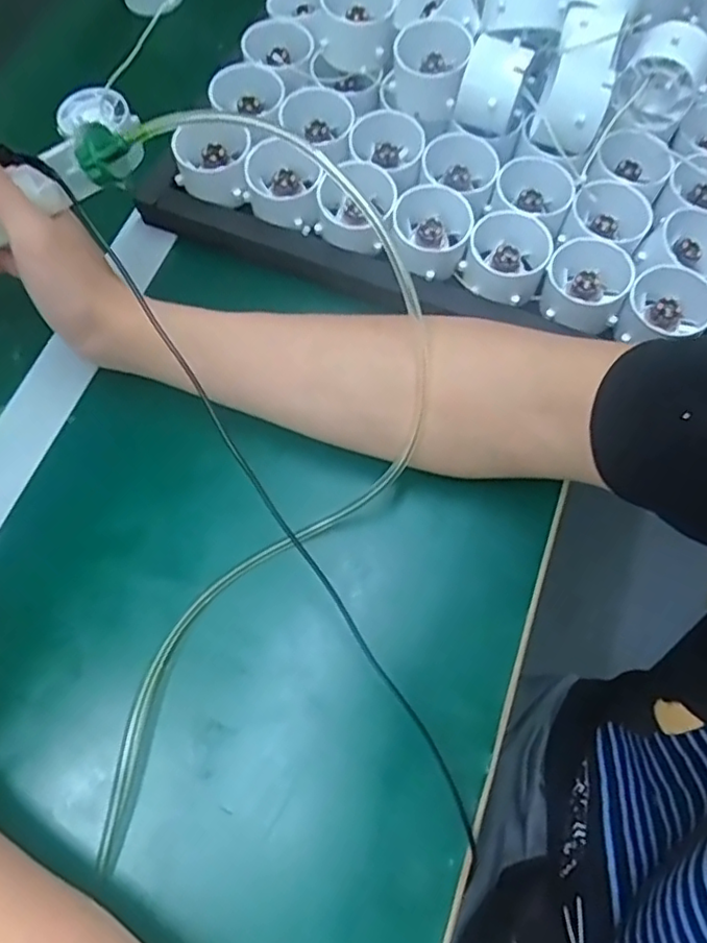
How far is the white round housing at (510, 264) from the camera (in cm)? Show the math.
Edges: (525, 213), (488, 300)
Actual size: about 6.0 cm
Apparent size = sqrt((525 - 488)^2 + (300 - 213)^2) = 95 px
Focal length: about 650 px
Distance = focal length * actual size / apparent size = 650 * 6.0 / 95 = 41.1 cm
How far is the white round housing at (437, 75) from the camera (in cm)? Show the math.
Edges: (459, 23), (426, 131)
Actual size: about 7.5 cm
Apparent size = sqrt((459 - 426)^2 + (131 - 23)^2) = 113 px
Distance = focal length * actual size / apparent size = 650 * 7.5 / 113 = 43.1 cm
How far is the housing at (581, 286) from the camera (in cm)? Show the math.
Edges: (605, 240), (565, 327)
Actual size: about 6.0 cm
Apparent size = sqrt((605 - 565)^2 + (327 - 240)^2) = 96 px
Distance = focal length * actual size / apparent size = 650 * 6.0 / 96 = 40.6 cm
